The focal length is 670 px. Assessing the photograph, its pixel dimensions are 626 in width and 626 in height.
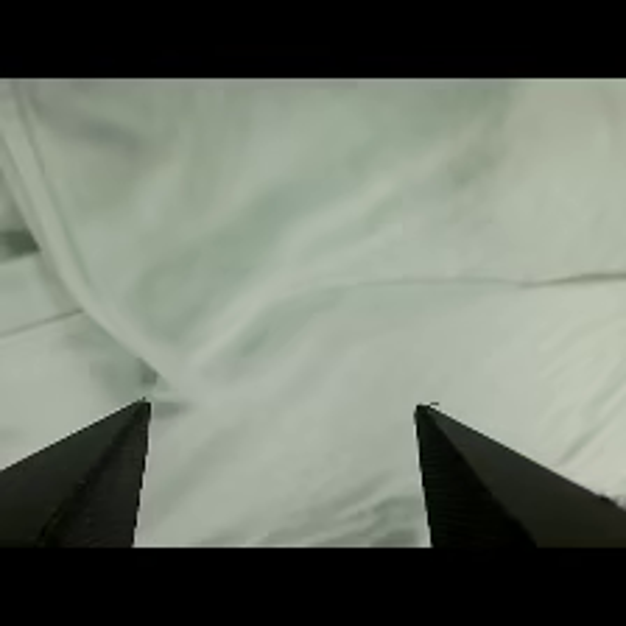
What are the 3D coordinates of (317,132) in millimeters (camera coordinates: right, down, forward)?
(8, -61, 213)

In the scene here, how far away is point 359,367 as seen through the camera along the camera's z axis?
279mm

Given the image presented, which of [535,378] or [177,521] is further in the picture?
[535,378]

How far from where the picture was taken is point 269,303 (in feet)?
0.78

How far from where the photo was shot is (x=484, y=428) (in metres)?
0.35

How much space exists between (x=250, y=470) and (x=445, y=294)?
0.361 ft

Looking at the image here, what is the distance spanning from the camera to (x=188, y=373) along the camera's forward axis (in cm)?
24.0

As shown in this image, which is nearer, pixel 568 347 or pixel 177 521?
pixel 177 521

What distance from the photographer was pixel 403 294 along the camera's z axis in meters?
0.27

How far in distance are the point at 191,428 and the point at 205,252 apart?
0.07 meters

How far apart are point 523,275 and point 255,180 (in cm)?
14.6

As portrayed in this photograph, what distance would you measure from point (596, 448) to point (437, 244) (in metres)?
0.24

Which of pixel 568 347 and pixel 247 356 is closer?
pixel 247 356

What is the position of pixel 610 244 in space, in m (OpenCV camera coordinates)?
(0.151, -0.038, 0.318)

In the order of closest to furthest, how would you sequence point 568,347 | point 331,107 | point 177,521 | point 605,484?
point 331,107 → point 177,521 → point 568,347 → point 605,484

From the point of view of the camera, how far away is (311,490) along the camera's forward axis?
1.011 feet

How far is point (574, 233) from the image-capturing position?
300 mm

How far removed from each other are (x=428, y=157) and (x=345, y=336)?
0.245ft

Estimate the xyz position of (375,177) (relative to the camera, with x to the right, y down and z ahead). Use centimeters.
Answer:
(2.9, -5.1, 23.3)

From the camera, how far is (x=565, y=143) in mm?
266

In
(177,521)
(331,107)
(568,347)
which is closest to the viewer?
(331,107)

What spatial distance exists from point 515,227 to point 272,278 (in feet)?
0.37

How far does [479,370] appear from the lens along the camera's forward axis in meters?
0.32
